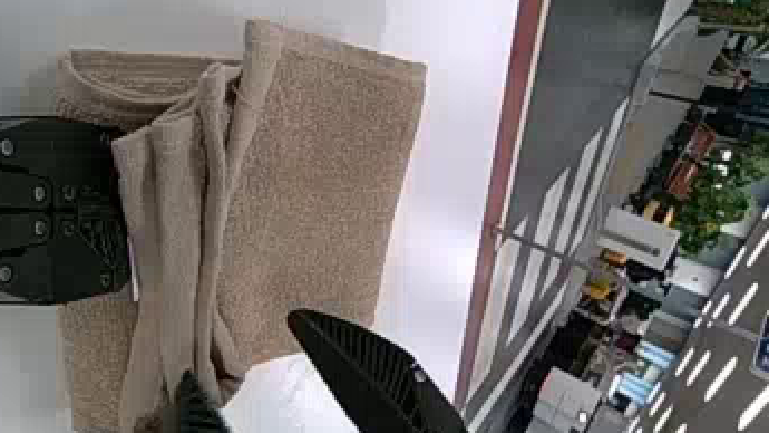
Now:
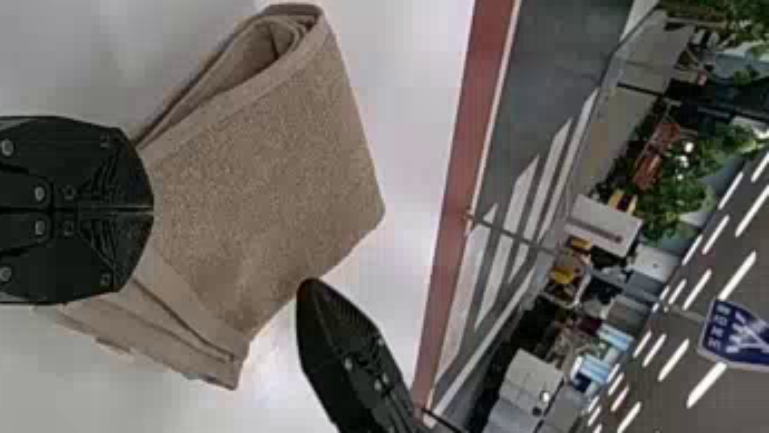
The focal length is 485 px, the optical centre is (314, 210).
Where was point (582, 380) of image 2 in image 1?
[621, 400]
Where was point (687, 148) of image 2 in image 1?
[725, 156]
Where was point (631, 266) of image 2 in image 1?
[670, 280]
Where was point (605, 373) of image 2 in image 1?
[645, 393]
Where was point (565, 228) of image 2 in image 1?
[598, 241]
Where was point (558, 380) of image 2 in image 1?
[596, 400]
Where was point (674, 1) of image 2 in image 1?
[706, 6]
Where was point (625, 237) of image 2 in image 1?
[662, 250]
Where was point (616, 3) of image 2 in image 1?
[644, 11]
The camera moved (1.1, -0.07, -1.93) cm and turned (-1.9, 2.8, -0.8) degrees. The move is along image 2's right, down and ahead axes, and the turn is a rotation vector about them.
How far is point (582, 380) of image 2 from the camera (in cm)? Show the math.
Same point in image 1: (621, 400)
Lens distortion: small
Corrected for the turn = (621, 400) rotated by (1.9, -2.8, 0.8) degrees = (583, 380)
Disparity in x = 583 - 582 = 1 px, too small to triangulate
Estimated depth ≈ 789.9 cm
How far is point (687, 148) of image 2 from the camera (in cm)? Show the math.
Same point in image 1: (725, 156)
Lens distortion: small
Corrected for the turn = (725, 156) rotated by (1.9, -2.8, 0.8) degrees = (688, 147)
Disparity in x = 688 - 687 = 1 px, too small to triangulate
Estimated depth ≈ 802.7 cm
